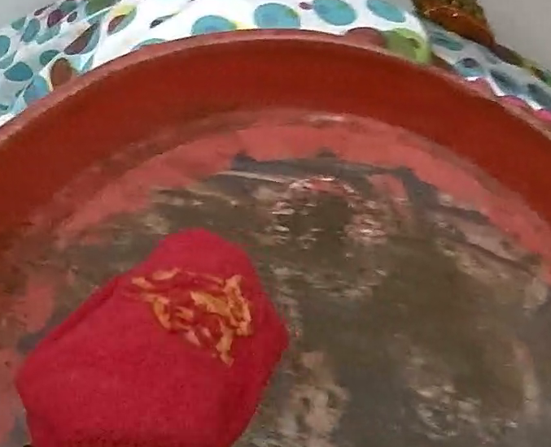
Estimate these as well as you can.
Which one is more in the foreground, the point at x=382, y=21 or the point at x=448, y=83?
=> The point at x=448, y=83.
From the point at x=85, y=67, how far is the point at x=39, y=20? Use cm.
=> 17.7 cm.
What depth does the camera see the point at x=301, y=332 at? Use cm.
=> 16.5 cm.
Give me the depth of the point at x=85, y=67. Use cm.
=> 25.2 cm.
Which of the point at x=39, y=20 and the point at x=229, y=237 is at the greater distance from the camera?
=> The point at x=39, y=20.
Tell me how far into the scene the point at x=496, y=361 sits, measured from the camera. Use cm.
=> 17.6 cm.
